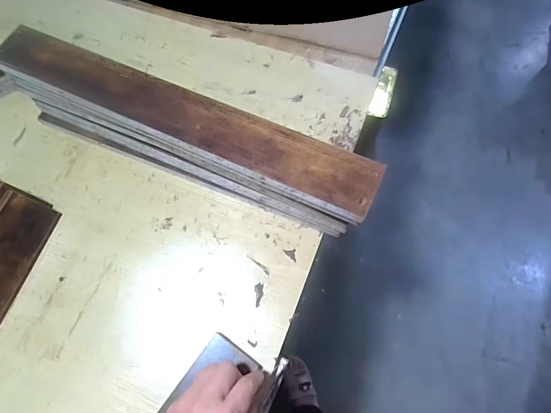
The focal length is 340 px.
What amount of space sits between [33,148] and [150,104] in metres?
0.259

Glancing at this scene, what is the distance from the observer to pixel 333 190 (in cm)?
32.7

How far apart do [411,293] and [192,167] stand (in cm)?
108.4

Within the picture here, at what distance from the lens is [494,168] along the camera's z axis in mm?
1466

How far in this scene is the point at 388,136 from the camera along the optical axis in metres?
1.431

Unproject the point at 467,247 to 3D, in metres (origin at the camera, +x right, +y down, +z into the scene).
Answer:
(0.745, 0.160, 1.342)

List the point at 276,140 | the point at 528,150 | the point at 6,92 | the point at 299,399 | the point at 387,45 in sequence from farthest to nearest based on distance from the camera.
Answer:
the point at 528,150 > the point at 299,399 > the point at 387,45 > the point at 6,92 > the point at 276,140

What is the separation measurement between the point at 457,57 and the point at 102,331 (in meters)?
1.840

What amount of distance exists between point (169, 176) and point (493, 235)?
1355 millimetres

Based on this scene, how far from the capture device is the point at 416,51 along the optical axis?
1.578 metres

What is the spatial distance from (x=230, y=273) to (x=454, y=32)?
175.0 centimetres

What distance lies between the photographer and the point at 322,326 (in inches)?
49.06

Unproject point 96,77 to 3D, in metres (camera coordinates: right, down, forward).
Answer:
(-0.201, -0.144, 0.376)

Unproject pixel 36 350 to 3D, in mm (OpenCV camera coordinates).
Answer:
(-281, 170, 392)

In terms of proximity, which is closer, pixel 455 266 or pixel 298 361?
pixel 298 361

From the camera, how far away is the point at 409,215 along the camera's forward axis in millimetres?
1349

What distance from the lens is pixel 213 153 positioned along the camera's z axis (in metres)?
0.345

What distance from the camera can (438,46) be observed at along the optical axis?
1617mm

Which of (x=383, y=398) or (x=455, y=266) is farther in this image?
(x=455, y=266)

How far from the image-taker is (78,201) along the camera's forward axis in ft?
1.513

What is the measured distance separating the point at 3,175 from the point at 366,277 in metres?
1.092

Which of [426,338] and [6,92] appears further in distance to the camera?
[426,338]

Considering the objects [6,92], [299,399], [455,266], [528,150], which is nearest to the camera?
[6,92]
